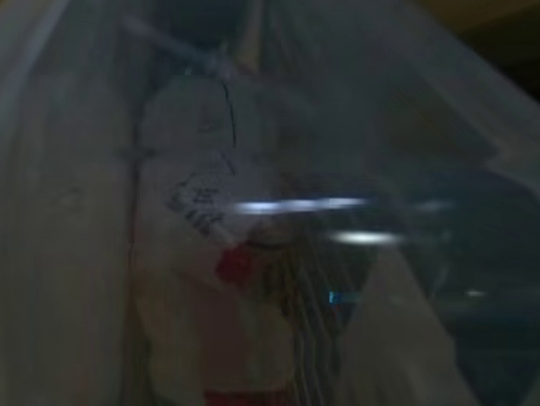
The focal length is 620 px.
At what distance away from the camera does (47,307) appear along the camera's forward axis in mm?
71

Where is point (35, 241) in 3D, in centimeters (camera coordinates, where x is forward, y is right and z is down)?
(6.8, -2.7, 0.4)

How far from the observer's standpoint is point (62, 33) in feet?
0.259

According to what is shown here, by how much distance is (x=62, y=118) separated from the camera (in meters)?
0.080

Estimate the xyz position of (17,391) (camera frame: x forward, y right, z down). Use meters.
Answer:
(0.060, -0.026, 0.020)

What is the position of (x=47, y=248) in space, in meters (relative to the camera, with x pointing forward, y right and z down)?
(0.072, -0.027, 0.006)

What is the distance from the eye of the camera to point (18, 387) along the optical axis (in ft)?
0.196

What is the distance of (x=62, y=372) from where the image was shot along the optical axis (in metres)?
0.073

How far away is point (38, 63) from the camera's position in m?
0.071

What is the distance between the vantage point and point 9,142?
0.061 metres

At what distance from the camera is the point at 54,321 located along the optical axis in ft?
0.238

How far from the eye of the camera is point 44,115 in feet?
0.236
